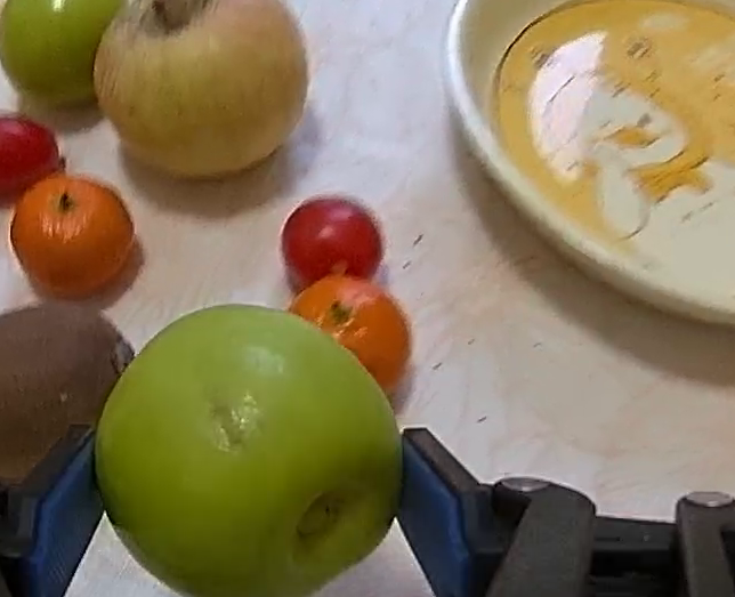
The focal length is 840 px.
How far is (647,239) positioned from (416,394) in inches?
3.77

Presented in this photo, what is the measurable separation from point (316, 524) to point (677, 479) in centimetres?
15.1

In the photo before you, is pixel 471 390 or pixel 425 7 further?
pixel 425 7

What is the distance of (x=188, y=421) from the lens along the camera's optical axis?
0.387 feet

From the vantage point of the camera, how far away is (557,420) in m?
0.246

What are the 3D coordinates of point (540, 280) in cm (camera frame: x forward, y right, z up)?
(27.3, 5.6, 0.6)

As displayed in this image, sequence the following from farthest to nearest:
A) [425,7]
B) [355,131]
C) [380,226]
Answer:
[425,7] > [355,131] > [380,226]

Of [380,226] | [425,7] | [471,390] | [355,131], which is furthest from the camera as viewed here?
[425,7]

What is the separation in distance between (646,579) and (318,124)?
24.1 centimetres

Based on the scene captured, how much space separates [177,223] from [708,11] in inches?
9.63

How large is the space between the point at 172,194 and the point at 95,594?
0.465 feet

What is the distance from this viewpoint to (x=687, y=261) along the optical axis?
0.270 m

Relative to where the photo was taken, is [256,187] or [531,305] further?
[256,187]

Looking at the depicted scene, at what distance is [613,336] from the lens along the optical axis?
0.857ft

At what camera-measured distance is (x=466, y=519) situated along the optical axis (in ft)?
0.352

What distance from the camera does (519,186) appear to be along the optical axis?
0.251 meters

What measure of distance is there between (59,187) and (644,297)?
0.599ft

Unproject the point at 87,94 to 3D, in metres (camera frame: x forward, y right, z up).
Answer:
(0.306, -0.106, 0.078)

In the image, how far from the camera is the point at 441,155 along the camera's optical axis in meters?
0.302

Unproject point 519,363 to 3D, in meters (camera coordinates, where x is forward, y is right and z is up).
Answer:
(0.256, 0.046, -0.020)

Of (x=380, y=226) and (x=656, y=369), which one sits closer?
(x=656, y=369)

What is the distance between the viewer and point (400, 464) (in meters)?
0.130

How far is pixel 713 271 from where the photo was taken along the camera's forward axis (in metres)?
0.268
